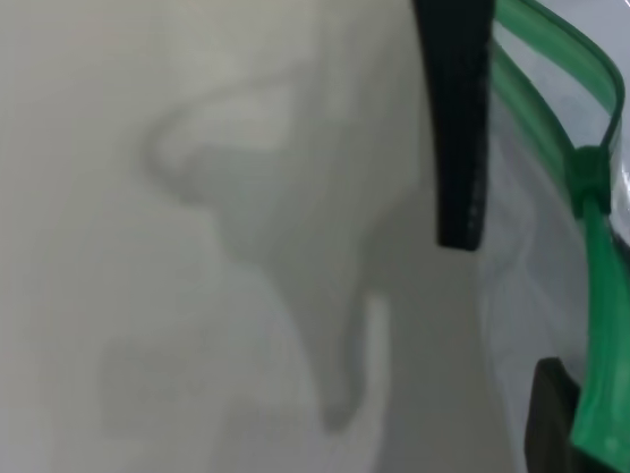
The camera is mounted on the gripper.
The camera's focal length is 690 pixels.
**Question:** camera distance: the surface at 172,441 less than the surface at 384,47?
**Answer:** yes

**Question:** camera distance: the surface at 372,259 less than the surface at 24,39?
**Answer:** yes

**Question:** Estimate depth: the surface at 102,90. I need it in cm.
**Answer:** about 28.0 cm

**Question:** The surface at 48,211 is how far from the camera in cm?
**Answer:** about 25.5 cm

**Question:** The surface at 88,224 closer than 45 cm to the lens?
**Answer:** yes

